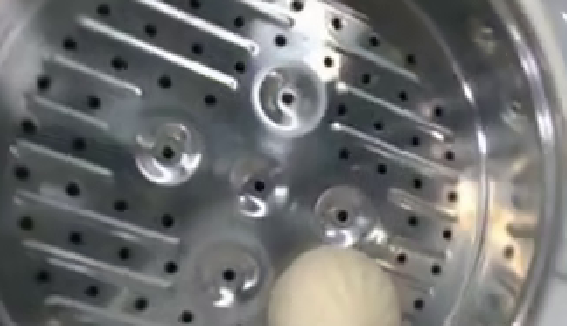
Judging by eye, the perforated tray @ column 140, row 167 is 31.5 cm from the camera.
The camera is separated from the point at column 209, row 148 by 32.3 cm.
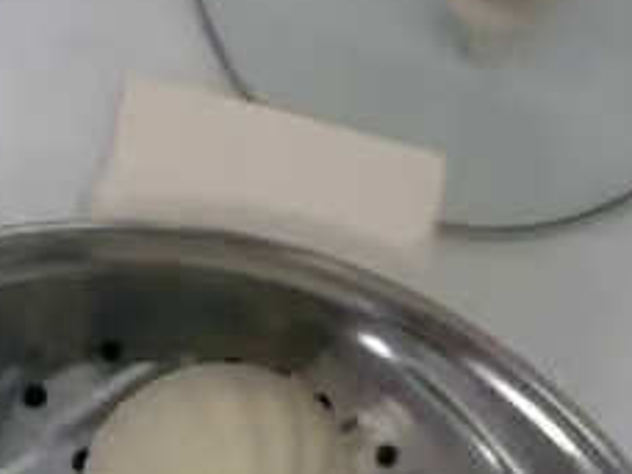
Judging by eye, the point at column 275, row 242 is 19.7 cm from the camera.
The camera is separated from the point at column 18, row 198 by 39.0 cm.
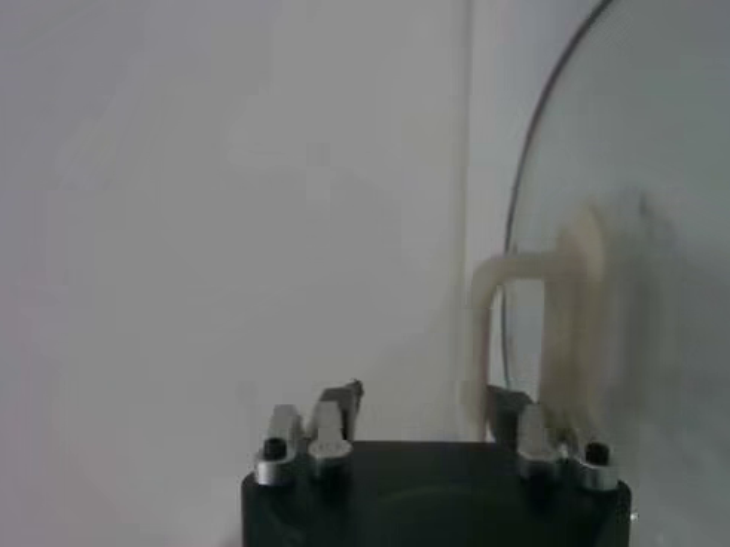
Judging by eye, the point at column 133, row 440 is 49.0 cm from the camera.
The camera is separated from the point at column 27, row 152 by 40.2 cm.
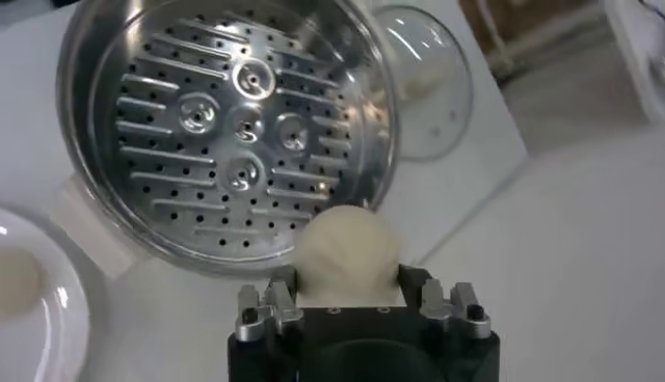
Judging by eye, the point at column 122, row 79 is 32.2 cm from the camera.
The camera is separated from the bare perforated tray @ column 234, row 140 by 36.3 cm.
